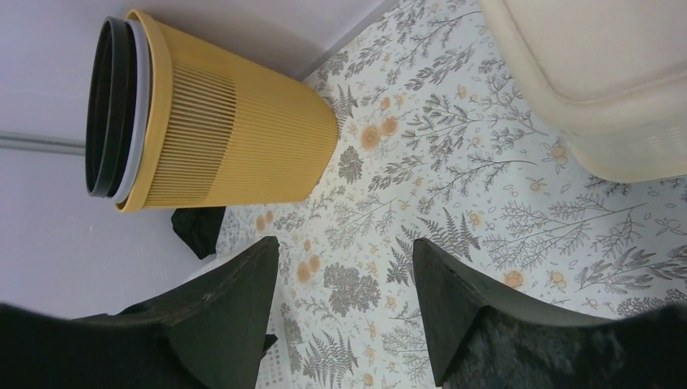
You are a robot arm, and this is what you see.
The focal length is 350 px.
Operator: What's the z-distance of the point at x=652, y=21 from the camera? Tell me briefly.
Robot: The camera is 16.3 centimetres from the point at x=652, y=21.
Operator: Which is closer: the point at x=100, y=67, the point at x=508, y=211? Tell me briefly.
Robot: The point at x=508, y=211 is closer.
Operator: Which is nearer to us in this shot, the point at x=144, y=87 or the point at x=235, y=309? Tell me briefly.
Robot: It's the point at x=235, y=309.
